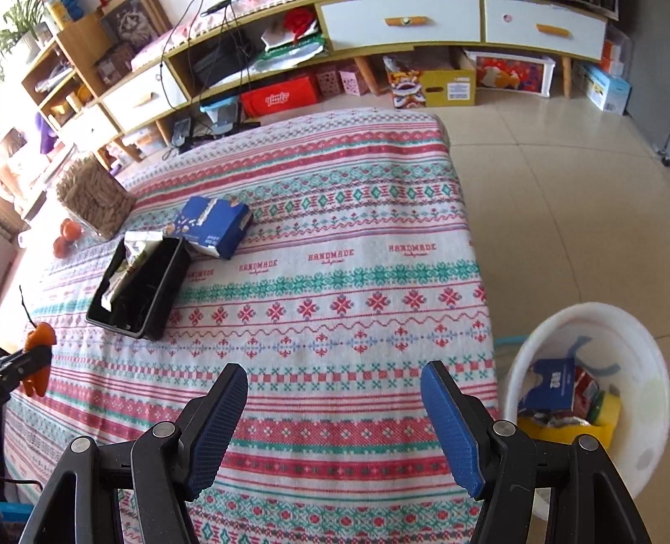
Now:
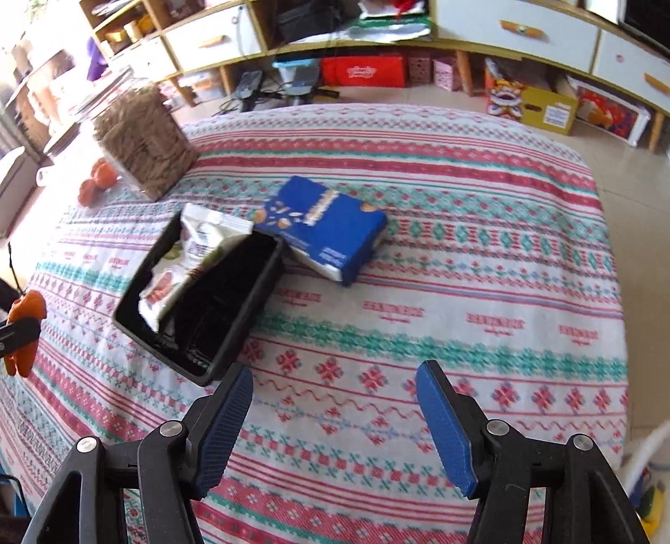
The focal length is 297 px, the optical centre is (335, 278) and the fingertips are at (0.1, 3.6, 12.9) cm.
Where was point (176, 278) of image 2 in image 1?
[121, 278]
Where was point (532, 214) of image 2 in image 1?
[365, 172]
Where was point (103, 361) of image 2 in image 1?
[85, 357]
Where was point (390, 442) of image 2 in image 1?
[260, 354]
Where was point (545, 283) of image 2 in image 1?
[374, 219]
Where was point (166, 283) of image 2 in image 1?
[117, 283]
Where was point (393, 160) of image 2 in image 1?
[263, 167]
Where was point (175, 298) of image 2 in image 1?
[120, 287]
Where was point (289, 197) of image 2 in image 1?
[188, 211]
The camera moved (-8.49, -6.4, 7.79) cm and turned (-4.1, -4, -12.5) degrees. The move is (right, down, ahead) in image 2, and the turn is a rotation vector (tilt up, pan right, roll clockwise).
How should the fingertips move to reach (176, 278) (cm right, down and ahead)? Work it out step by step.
Same point in image 1: (121, 278)
Lens distortion: too large to triangulate
Depth ≈ 18.9 cm
Right of the camera ≈ -11.3 cm
Down from the camera ≈ 0.0 cm
Offset = (right, down, depth) - fingertips = (-11.3, 0.0, 18.9) - (0.1, 3.6, 12.9) = (-11.4, -3.6, 6.0) cm
Would closing now pinch that exact spot? no
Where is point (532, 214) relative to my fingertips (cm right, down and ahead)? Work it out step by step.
Same point in image 1: (365, 172)
Lens distortion: too large to triangulate
Depth ≈ 20.2 cm
Right of the camera ≈ 16.3 cm
Down from the camera ≈ -5.3 cm
Offset = (right, down, depth) - fingertips = (16.3, -5.3, 20.2) - (0.1, 3.6, 12.9) = (16.2, -8.9, 7.3) cm
Would closing now pinch that exact spot? no
